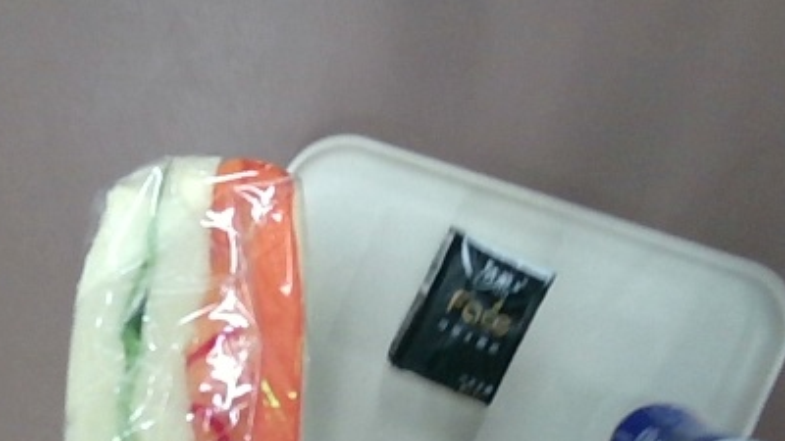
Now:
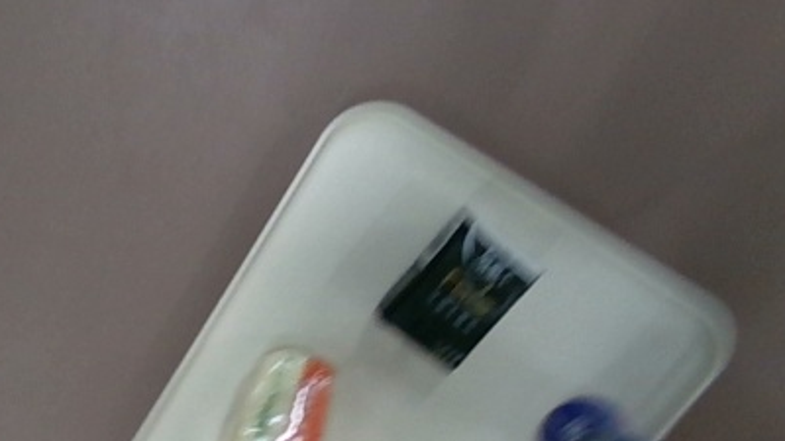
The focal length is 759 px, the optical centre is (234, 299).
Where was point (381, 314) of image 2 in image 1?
[392, 361]
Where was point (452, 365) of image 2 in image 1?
[485, 400]
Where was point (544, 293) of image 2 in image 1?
[565, 296]
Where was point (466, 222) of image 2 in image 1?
[457, 237]
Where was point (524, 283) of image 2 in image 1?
[539, 290]
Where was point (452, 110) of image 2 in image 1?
[412, 128]
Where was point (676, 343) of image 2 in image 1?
[731, 321]
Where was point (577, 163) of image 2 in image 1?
[561, 152]
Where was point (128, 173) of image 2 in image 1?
hidden
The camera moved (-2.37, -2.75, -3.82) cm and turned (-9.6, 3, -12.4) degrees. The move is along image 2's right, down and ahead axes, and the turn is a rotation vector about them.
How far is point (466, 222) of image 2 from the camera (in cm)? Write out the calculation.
Match in image 1: (457, 237)
Lens distortion: small
With the camera's turn undone = (457, 237) rotated by (9.6, -3, 12.4) degrees = (441, 155)
Shift in y = 155 - 222 = -67 px
Pixels from centre = 155 - 299 = -144 px
Depth = (focal length * move down - pixels from centre * move ahead) / shift = (759 * (-2.75) - (-144) * (-3.82)) / (-67) = (-2087.25 - 550.08) / (-67) = -2637.33 / (-67) = 39.4 cm
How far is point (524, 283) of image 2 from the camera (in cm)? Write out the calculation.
Match in image 1: (539, 290)
Lens distortion: small
With the camera's turn undone = (539, 290) rotated by (9.6, -3, 12.4) degrees = (505, 225)
Shift in y = 225 - 283 = -58 px
Pixels from centre = 225 - 299 = -74 px
Depth = (focal length * move down - pixels from centre * move ahead) / shift = (759 * (-2.75) - (-74) * (-3.82)) / (-58) = (-2087.25 - 282.68) / (-58) = -2369.93 / (-58) = 40.9 cm
